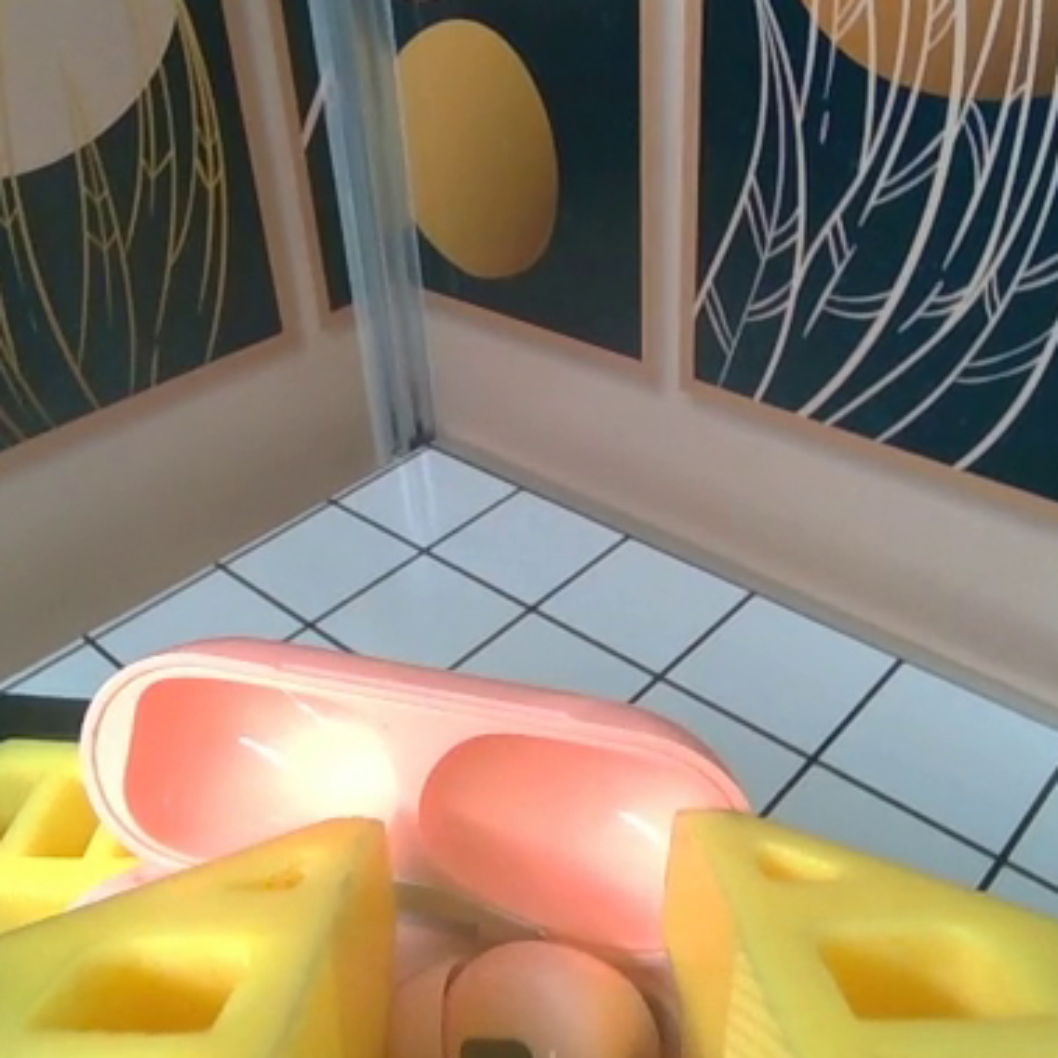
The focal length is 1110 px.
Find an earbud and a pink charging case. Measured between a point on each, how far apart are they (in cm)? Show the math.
Earbud: at (529, 1034), depth ≈ 8.3 cm
Pink charging case: at (529, 802), depth ≈ 9.7 cm
Difference across the image ≈ 1.4 cm
Depth difference = 9.7 − 8.3 = 1.4 cm
Straight-line distance = √(difference across the image² + depth difference²) = √(1.4² + 1.4²) = 2.0 cm
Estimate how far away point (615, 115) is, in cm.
66.3
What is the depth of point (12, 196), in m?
0.65
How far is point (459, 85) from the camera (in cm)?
74.3
